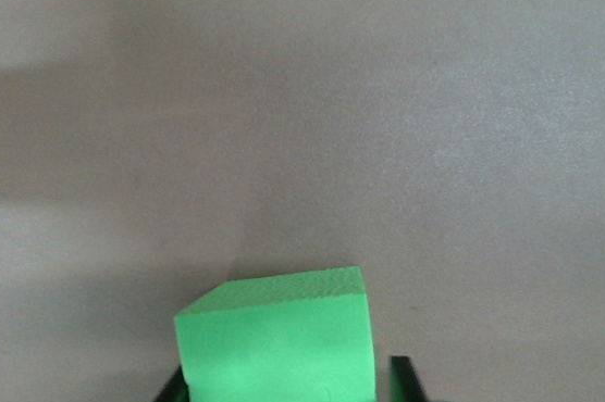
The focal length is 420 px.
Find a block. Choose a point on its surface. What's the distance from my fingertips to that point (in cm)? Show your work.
Where the fingertips would meet: at (297, 373), depth ~ 16.4 cm
Block: at (276, 348), depth ~ 13.2 cm
Forward = object depth - fingertip depth = 13.2 - 16.4 = -3.2 cm
Right of the fingertips ~ -0.4 cm
Down from the fingertips ~ -1.9 cm
Distance = sqrt(forward**2 + right**2 + down**2) = sqrt((-3.2)**2 + (-0.4)**2 + (-1.9)**2) = 3.7 cm
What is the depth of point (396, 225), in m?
0.184
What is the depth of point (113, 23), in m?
0.187
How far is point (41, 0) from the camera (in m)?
0.188
